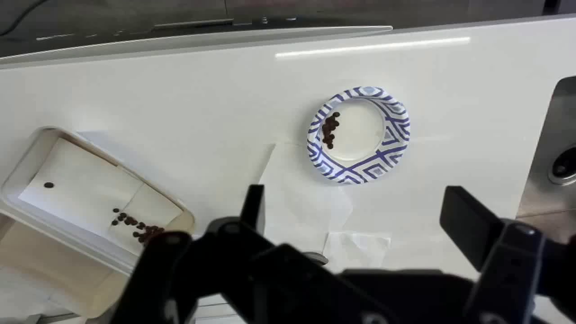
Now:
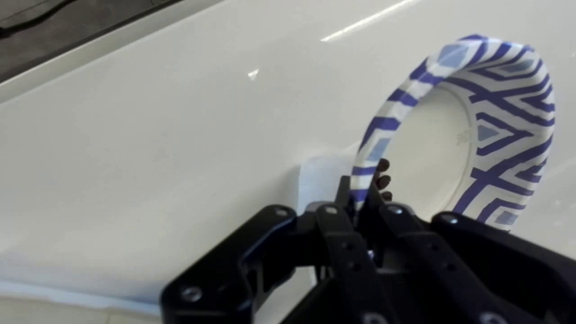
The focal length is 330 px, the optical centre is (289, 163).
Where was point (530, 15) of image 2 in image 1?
[435, 110]
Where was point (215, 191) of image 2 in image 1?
[225, 141]
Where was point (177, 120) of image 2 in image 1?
[219, 96]
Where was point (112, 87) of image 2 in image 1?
[193, 69]
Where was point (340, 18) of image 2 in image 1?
[325, 75]
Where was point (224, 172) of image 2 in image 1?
[233, 133]
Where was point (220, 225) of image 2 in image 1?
[220, 161]
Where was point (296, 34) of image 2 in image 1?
[298, 75]
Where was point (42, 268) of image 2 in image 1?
[118, 147]
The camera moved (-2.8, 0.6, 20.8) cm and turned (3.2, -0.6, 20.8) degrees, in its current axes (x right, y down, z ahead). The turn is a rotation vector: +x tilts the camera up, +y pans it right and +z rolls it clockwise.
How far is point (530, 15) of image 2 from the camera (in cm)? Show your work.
In image 1: (435, 110)
Lens distortion: small
Corrected for the turn = (435, 110) rotated by (-3.2, 0.6, -20.8) degrees = (412, 80)
Parallax in x = 412 - 530 = -118 px
Pixels from centre = 412 - 289 = 123 px
Depth = (focal length * move right - pixels from centre * move ahead) / parallax = (330 * (-2.8) - 123 * 20.8) / (-118) = (-924 - 2558.4) / (-118) = -3482.4 / (-118) = 29.5 cm
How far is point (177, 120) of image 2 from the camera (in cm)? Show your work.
In image 1: (219, 96)
Lens distortion: small
Corrected for the turn = (219, 96) rotated by (-3.2, 0.6, -20.8) degrees = (207, 143)
Parallax in x = 207 - 177 = 30 px
Pixels from centre = 207 - 289 = -82 px
Depth = (focal length * move right - pixels from centre * move ahead) / parallax = (330 * (-2.8) - (-82) * 20.8) / 30 = (-924 - (-1705.6)) / 30 = 781.6 / 30 = 26.1 cm
